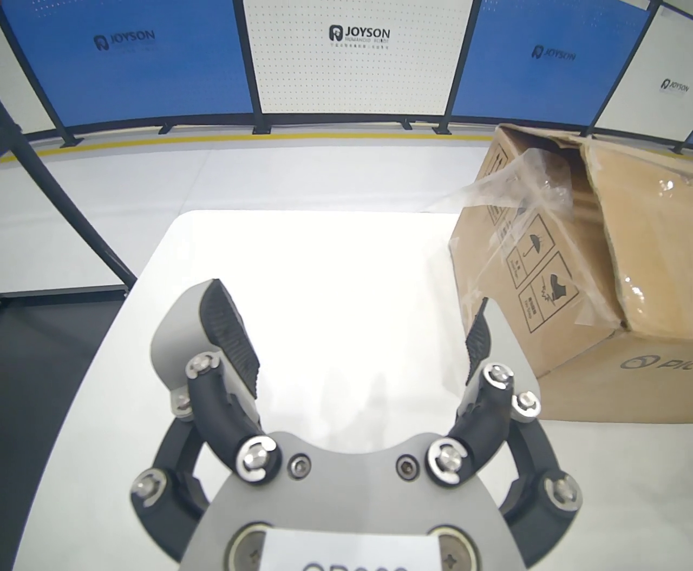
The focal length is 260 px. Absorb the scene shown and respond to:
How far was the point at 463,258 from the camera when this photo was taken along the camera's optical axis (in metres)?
0.32

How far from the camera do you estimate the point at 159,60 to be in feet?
4.92

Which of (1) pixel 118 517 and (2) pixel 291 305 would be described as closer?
(1) pixel 118 517

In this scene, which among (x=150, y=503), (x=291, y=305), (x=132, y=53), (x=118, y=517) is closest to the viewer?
(x=150, y=503)

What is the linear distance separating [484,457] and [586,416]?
25.4cm

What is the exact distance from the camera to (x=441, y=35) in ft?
5.35

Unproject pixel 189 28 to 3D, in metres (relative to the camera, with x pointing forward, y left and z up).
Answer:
(1.411, 0.990, 1.539)

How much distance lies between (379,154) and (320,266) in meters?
1.74

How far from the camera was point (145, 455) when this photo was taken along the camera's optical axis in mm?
205

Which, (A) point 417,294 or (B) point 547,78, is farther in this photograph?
(B) point 547,78

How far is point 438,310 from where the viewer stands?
1.010ft

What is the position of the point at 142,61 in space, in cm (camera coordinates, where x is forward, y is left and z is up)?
(148.0, 133.1, 140.8)

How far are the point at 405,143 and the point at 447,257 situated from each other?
189.2cm

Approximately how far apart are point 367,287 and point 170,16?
2.17 m

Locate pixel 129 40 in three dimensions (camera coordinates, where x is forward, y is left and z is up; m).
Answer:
(1.380, 1.356, 1.475)

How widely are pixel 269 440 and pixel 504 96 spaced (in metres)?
2.73

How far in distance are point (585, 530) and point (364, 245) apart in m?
0.36

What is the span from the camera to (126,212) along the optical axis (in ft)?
4.22

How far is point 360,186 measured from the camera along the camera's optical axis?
1553 mm

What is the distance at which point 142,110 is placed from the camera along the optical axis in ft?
5.54

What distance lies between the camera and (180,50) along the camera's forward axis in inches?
58.43

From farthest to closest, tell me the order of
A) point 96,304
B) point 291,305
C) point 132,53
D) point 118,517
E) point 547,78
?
point 547,78 > point 132,53 > point 96,304 > point 291,305 > point 118,517

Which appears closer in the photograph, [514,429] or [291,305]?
[514,429]
